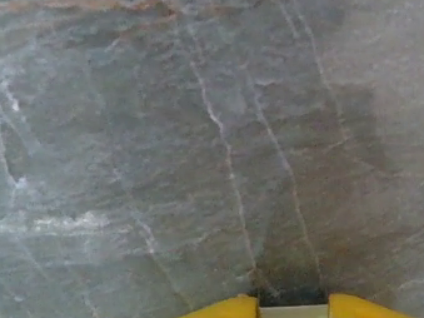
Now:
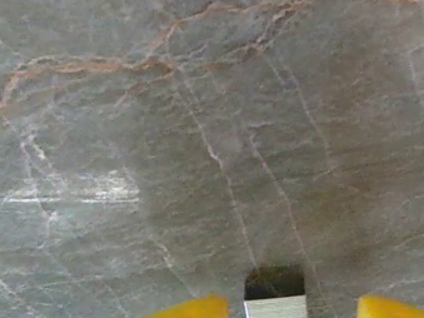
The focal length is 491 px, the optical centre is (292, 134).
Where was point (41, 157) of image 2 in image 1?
[15, 108]
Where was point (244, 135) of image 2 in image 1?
[249, 94]
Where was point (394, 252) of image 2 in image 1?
[407, 244]
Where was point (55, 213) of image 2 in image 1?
[24, 179]
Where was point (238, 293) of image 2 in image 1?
[228, 289]
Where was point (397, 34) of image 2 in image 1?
out of view
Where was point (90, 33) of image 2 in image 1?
out of view
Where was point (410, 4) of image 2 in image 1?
out of view
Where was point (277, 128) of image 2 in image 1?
[286, 87]
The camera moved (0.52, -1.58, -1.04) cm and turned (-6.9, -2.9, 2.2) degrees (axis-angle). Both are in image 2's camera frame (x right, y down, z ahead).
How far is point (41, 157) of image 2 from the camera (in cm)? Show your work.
Match in image 1: (15, 108)
Lens distortion: small
Corrected for the turn = (15, 108) rotated by (6.9, 2.9, -2.2) degrees = (42, 60)
Parallax in y = 60 − 157 = -97 px
Pixels from centre = 60 − 134 = -74 px
Depth = (focal length × move down − pixels from centre × move ahead) ÷ parallax = (491 × (-1.58) − (-74) × (-1.04)) ÷ (-97) = (-775.78 − 76.96) ÷ (-97) = -852.74 ÷ (-97) = 8.8 cm
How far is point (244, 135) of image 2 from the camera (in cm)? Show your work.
Match in image 1: (249, 94)
Lens distortion: small
Corrected for the turn = (249, 94) rotated by (6.9, 2.9, -2.2) degrees = (271, 35)
Parallax in y = 35 − 135 = -100 px
Pixels from centre = 35 − 134 = -99 px
Depth = (focal length × move down − pixels from centre × move ahead) ÷ parallax = (491 × (-1.58) − (-99) × (-1.04)) ÷ (-100) = (-775.78 − 102.96) ÷ (-100) = -878.74 ÷ (-100) = 8.8 cm
